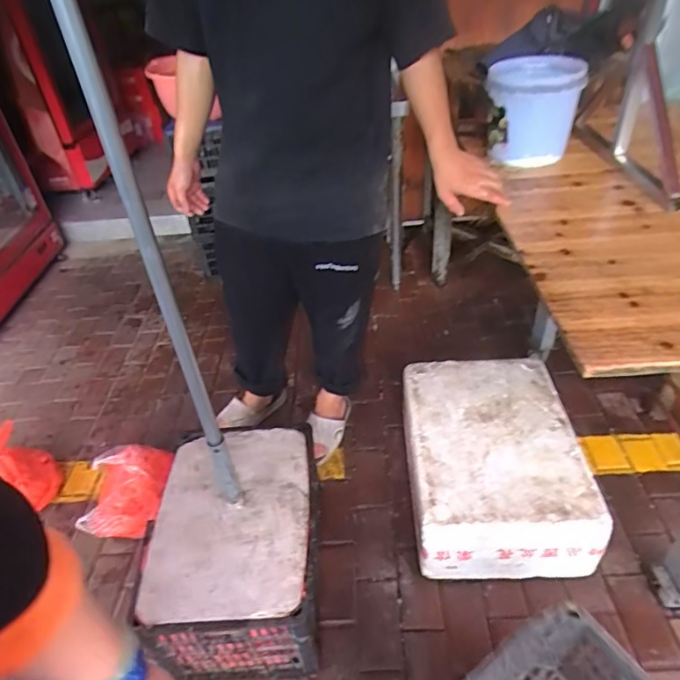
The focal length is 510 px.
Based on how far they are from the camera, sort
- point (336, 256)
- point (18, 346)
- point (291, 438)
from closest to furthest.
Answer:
point (336, 256), point (291, 438), point (18, 346)

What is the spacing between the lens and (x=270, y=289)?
4.172 ft

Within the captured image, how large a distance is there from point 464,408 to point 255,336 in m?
0.612

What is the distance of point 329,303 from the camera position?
1.168 metres

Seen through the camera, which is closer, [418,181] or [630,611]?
[630,611]

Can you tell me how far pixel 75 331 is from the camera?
233.8 cm

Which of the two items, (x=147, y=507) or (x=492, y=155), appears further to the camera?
(x=147, y=507)

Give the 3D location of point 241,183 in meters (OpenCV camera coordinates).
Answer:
(-0.198, -0.314, 1.013)

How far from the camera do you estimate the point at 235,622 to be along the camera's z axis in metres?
0.971

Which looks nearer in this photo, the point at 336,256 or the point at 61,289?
the point at 336,256

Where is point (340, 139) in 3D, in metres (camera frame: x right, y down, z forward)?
(0.001, -0.360, 0.906)

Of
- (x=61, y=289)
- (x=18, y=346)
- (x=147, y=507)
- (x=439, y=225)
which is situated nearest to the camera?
(x=147, y=507)

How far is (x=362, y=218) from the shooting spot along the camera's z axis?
108.2cm

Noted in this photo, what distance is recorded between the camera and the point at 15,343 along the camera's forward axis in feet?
7.454

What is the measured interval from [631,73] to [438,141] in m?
0.388

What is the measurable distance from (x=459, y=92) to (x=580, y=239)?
2.962 ft

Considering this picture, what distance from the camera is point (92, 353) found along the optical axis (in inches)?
84.77

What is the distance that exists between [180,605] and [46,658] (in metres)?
0.640

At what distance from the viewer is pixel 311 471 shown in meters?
1.214

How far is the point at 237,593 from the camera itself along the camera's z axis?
39.89 inches

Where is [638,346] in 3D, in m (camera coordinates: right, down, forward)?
(0.379, 0.008, 0.642)

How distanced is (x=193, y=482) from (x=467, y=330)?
1.208 meters

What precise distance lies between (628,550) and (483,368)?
58.6 centimetres
